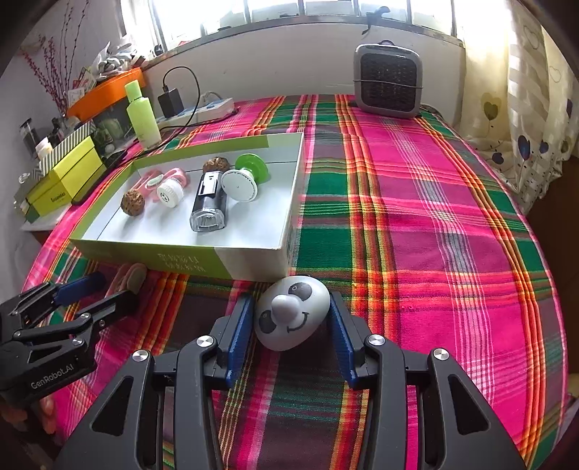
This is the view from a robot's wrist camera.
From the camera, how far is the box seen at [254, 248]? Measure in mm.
~115 mm
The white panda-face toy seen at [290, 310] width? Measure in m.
~0.044 m
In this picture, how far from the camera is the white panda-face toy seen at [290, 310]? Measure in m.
~0.102 m
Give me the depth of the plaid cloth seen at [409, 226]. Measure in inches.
~6.1 in
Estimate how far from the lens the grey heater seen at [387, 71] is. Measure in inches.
~9.8 in
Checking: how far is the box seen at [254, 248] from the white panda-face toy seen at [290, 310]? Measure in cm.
~3.7 cm
